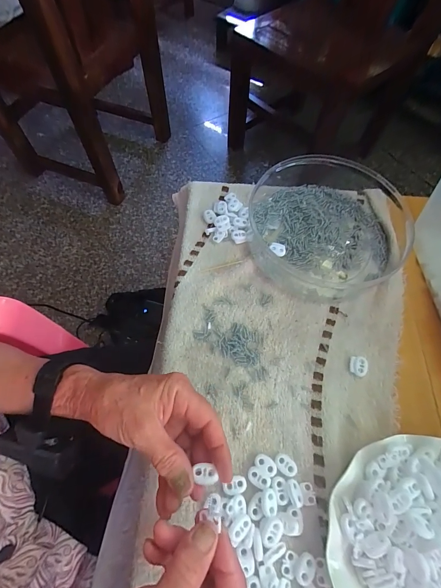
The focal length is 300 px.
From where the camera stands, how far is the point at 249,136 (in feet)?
3.834

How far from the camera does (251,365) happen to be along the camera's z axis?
0.343 meters

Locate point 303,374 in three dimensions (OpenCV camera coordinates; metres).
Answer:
(0.093, 0.090, 0.342)

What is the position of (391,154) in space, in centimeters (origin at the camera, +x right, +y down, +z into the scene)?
(65.5, -53.4, 113.8)

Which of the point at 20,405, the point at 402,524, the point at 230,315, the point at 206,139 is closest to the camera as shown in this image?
the point at 402,524

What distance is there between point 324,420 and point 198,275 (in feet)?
0.718

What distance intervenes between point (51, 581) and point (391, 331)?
17.43 inches

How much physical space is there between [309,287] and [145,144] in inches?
43.07

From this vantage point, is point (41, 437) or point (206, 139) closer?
point (41, 437)

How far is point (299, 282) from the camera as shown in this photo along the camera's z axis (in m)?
0.381

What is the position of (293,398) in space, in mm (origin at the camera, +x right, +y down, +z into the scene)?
(79, 113, 332)

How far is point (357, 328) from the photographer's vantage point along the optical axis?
366 mm

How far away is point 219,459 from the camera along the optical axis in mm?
248

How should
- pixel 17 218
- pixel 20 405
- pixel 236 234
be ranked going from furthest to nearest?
pixel 17 218 → pixel 236 234 → pixel 20 405

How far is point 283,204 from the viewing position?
426 millimetres

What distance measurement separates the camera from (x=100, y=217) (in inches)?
41.14

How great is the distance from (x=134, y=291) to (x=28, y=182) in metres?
0.656

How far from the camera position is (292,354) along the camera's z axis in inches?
13.82

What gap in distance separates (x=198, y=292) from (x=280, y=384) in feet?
0.473

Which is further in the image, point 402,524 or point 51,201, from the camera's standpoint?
point 51,201

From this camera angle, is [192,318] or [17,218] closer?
[192,318]

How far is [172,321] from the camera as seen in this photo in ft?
1.198

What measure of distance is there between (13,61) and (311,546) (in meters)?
1.198
